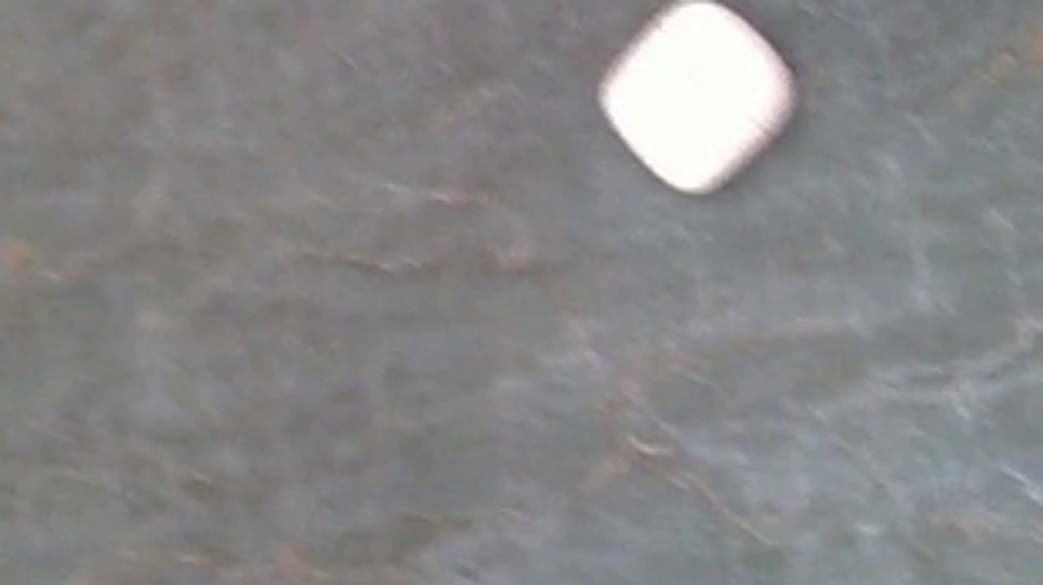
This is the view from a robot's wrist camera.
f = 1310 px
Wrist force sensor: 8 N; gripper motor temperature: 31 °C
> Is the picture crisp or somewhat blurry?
The picture is somewhat blurry, with soft edges and smeared surface detail.
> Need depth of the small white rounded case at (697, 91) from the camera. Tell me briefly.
The camera is 344 millimetres from the small white rounded case at (697, 91).
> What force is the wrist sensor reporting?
The wrist force sensor is reporting 8 N.
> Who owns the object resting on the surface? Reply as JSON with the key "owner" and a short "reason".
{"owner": null, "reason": "The photo can't show who owns it."}
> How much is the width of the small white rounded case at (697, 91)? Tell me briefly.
Just about 45 millimetres.
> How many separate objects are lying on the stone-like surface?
Just one
